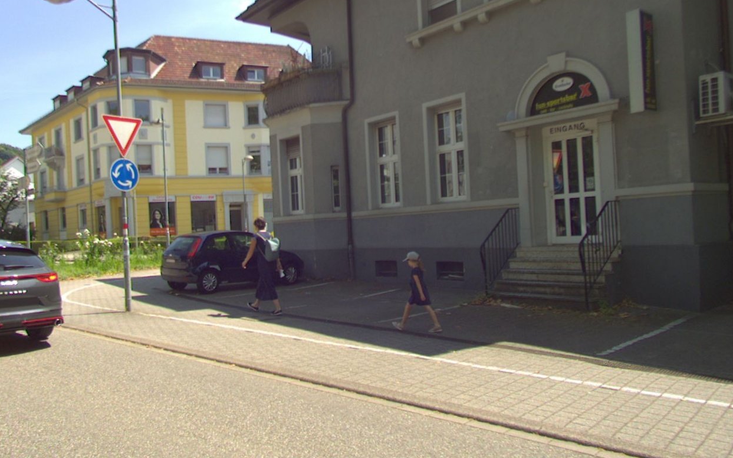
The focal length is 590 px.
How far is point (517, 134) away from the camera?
40.2ft

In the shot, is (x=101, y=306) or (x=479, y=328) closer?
(x=479, y=328)

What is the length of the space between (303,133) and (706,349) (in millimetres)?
11160

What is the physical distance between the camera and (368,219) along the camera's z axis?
15530 mm

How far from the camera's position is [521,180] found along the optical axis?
40.1 ft

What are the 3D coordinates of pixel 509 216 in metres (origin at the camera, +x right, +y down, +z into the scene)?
(2.79, -0.26, 12.32)

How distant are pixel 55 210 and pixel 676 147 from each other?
4768cm

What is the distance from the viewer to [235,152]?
138 feet

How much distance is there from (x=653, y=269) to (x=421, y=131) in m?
5.73

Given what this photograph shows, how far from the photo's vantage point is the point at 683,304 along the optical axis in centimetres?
1022

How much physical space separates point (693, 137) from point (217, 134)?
35.5 meters

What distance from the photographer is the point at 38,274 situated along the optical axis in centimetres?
657

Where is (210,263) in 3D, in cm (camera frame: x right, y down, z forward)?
(-366, 79, 1339)

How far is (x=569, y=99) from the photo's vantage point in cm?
1164

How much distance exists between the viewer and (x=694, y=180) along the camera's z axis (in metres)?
10.1

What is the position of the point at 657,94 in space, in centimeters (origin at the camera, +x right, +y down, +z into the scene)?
(471, -215, 1046)

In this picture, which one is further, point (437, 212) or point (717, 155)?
point (437, 212)

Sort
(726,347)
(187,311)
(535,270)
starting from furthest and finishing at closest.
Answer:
(535,270) > (187,311) > (726,347)

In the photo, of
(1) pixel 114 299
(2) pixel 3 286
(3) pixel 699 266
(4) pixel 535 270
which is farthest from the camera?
(1) pixel 114 299

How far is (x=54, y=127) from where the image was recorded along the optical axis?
45892 mm

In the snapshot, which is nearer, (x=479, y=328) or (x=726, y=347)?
(x=726, y=347)

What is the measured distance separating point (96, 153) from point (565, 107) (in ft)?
117

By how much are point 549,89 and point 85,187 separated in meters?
38.5
